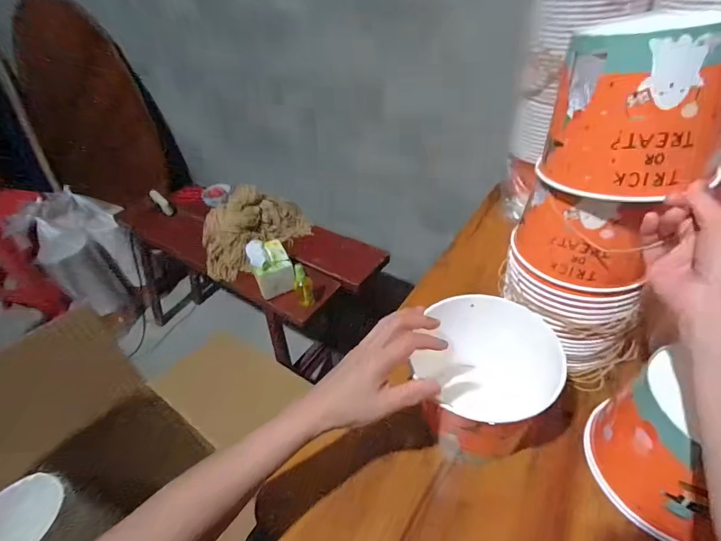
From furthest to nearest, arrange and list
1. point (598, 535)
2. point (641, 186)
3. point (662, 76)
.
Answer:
point (598, 535) → point (641, 186) → point (662, 76)

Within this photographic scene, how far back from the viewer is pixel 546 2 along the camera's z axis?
561 millimetres

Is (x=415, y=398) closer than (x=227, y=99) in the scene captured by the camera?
Yes

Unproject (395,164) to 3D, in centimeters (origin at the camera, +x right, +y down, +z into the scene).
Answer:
(10.1, -30.3, 108.6)

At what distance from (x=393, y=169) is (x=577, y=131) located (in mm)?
762

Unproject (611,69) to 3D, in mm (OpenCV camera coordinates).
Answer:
(213, -171, 321)

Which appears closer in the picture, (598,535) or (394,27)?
(598,535)

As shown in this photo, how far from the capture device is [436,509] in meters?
0.423

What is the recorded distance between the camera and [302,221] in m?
1.195

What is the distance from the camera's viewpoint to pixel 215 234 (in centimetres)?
102.2

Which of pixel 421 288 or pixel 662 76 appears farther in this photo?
pixel 421 288

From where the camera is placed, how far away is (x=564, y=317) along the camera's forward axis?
47.3cm

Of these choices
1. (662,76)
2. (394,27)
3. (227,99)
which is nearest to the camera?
(662,76)

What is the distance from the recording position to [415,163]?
106.6cm

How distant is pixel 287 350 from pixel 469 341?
25.84 inches

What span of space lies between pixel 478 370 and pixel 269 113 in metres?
0.941

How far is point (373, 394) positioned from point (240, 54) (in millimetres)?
991

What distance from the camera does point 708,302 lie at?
0.286 metres

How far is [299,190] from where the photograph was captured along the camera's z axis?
1204mm

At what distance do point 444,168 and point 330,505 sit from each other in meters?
0.869

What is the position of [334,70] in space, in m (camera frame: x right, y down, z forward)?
(-0.069, -0.532, 1.003)

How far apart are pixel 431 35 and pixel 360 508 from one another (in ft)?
3.156

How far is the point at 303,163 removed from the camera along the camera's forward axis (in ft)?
3.851
